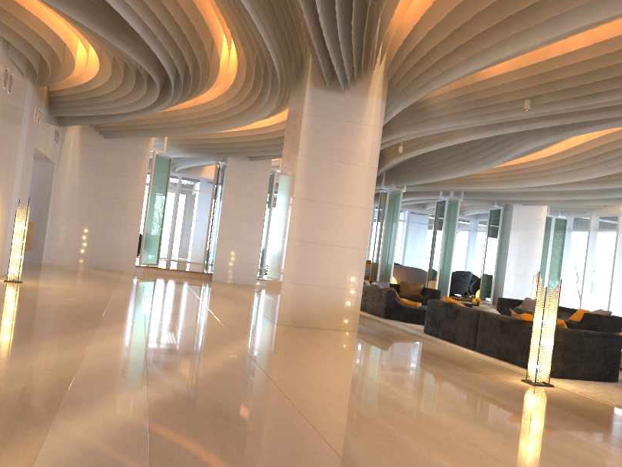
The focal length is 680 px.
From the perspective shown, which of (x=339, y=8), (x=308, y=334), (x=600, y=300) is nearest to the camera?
(x=339, y=8)

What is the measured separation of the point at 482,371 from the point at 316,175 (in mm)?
3970

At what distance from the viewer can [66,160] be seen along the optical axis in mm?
18643

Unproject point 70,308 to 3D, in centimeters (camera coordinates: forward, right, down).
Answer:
(904, -312, 97)

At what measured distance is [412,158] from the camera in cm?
1820

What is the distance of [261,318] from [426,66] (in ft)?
14.9

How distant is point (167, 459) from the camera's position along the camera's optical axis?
3.33 meters

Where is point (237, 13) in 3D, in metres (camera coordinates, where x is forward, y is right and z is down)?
(8.28, -0.87, -2.64)

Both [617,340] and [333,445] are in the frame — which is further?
[617,340]

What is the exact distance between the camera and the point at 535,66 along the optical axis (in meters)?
8.95

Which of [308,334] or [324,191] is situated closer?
[308,334]

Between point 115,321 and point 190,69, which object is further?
point 190,69

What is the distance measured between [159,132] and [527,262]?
40.0 ft

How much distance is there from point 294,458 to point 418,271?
20292 millimetres

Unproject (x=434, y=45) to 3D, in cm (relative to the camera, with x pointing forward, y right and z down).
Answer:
(815, 149, -226)

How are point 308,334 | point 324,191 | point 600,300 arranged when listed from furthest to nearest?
point 600,300 → point 324,191 → point 308,334

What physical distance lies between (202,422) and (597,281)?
64.0ft

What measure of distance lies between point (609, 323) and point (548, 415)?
30.3 feet

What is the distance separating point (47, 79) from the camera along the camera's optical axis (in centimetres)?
1338

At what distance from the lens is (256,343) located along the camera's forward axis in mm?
7747

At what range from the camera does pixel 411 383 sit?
245 inches

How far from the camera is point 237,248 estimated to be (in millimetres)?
19432

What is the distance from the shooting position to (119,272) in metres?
18.3
